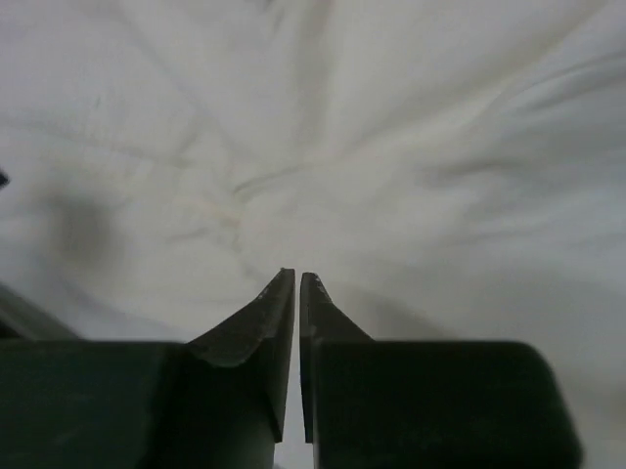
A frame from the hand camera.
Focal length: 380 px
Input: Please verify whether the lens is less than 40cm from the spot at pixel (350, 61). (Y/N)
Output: Y
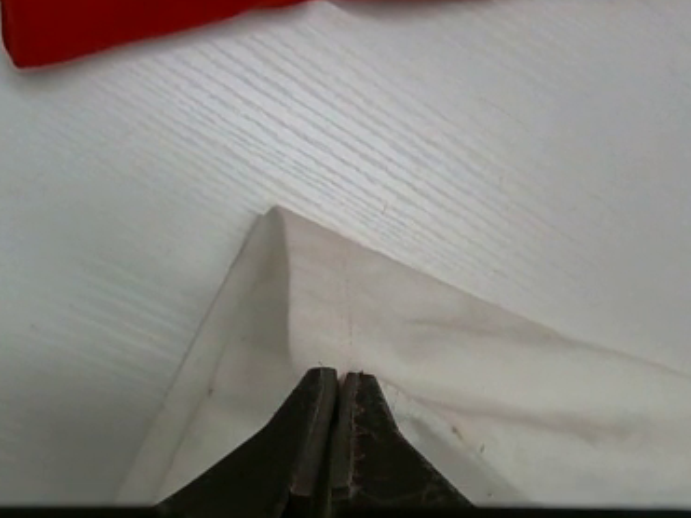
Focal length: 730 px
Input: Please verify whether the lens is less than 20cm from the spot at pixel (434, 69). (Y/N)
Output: N
